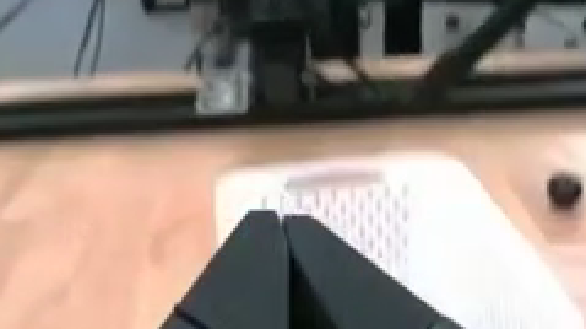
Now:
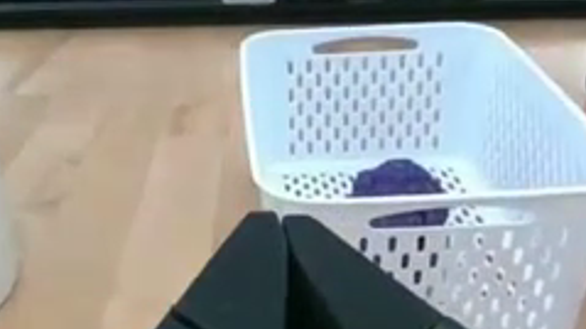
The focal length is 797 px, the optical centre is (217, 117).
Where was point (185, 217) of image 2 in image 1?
out of view
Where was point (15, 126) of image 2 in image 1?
out of view
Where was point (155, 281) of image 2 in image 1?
out of view
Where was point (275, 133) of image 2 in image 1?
hidden
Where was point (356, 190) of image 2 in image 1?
hidden
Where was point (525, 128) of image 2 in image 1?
[488, 266]
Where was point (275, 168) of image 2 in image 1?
hidden
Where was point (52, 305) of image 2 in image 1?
out of view
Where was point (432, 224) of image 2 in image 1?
out of view
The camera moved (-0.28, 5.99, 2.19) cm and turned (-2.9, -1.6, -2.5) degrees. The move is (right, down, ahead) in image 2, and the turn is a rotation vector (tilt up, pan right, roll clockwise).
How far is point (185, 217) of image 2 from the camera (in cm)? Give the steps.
Same point in image 1: out of view, so can't triangulate
Depth ≈ 45.0 cm
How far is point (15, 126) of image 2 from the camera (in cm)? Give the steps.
Same point in image 1: out of view, so can't triangulate
Depth ≈ 56.8 cm
